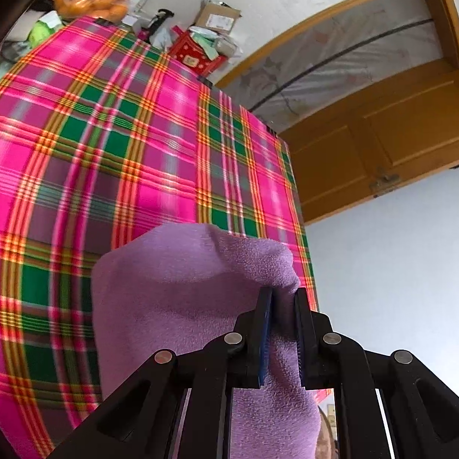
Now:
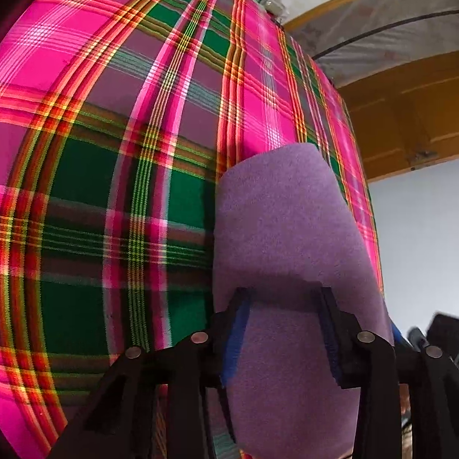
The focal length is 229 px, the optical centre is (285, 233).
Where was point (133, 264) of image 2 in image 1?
[66, 335]
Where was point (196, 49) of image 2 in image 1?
[98, 160]
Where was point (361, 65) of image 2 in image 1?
[323, 93]
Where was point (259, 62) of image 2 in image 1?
[162, 147]
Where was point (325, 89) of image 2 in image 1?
[255, 140]
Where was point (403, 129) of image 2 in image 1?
[365, 156]
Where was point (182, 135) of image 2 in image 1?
[86, 249]
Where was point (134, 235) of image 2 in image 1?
[65, 320]
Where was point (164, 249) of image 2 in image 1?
[81, 327]
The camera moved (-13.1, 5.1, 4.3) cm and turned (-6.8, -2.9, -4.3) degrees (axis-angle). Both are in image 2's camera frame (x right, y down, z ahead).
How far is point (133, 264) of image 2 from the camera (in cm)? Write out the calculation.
Same point in image 1: (66, 335)
Lens distortion: too large to triangulate
Depth ≈ 10.3 cm
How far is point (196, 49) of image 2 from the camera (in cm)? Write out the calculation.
Same point in image 1: (98, 160)
Lens distortion: too large to triangulate
Depth ≈ 16.1 cm
